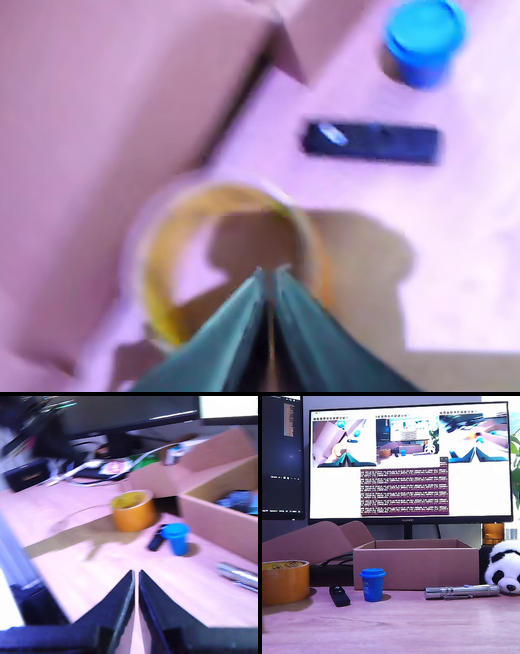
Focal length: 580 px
What's the range from the camera to point (425,170)? Answer: 11.4 inches
In this image, is the tape roll located at (225,265) over 28 inches away from the camera? Return a boolean. Answer: false
Out of the blue cup located at (424,38) and point (4,110), which one is the farther away? Answer: point (4,110)
Tell me how far it is between the tape roll located at (225,265) and the blue cup located at (424,38). Answer: 5.8 inches
